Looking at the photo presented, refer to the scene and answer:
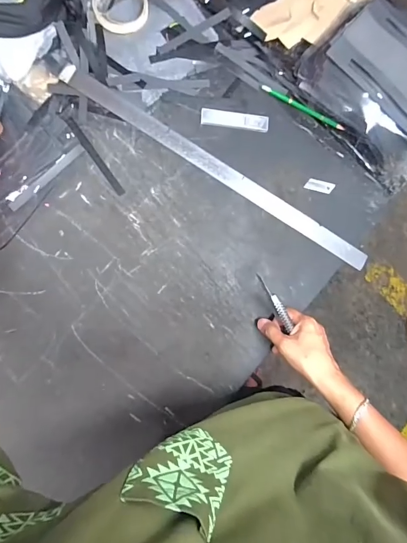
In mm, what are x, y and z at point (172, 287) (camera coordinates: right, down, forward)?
(-49, 25, 575)

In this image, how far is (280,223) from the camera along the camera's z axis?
0.599 m

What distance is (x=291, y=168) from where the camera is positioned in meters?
0.625

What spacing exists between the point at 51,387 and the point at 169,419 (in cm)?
18.7

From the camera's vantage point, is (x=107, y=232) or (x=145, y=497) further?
(x=107, y=232)

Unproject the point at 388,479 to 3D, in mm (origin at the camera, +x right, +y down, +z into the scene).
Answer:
(192, 215, 373)

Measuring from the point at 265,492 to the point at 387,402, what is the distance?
1575 millimetres

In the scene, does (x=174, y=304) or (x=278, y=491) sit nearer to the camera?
(x=278, y=491)

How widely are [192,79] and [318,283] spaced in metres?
0.401

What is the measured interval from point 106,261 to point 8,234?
0.481 feet

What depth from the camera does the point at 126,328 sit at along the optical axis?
561 mm

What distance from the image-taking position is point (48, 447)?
1.767ft

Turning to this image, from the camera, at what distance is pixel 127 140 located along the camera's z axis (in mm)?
577

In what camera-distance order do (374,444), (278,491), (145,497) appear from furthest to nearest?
(374,444) > (278,491) > (145,497)

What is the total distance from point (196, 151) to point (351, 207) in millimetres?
293

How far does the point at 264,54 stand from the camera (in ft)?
2.069

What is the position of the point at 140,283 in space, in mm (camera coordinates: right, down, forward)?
(-99, 19, 566)

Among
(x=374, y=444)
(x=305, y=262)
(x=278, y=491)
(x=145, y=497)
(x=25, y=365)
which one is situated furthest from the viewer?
(x=305, y=262)

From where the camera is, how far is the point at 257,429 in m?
0.402

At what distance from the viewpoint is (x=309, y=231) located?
24.16 inches

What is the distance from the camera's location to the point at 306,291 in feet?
2.017

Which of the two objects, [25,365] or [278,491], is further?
[25,365]

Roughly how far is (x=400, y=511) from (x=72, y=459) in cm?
44.6
